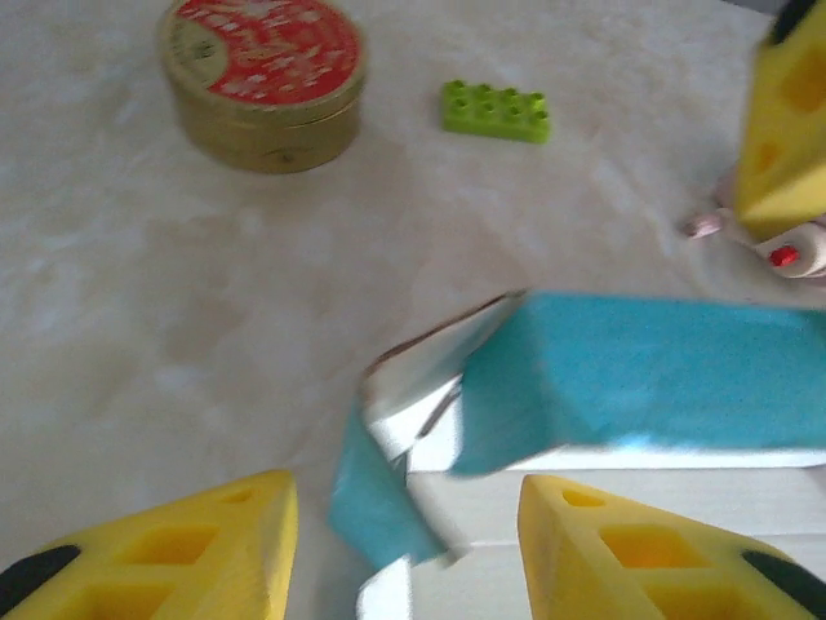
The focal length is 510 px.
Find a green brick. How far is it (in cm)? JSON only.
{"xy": [480, 110], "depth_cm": 28.4}
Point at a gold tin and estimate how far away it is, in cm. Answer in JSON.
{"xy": [265, 74], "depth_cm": 23.1}
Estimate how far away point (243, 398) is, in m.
0.197
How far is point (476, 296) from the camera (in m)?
0.239
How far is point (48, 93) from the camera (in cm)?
25.3
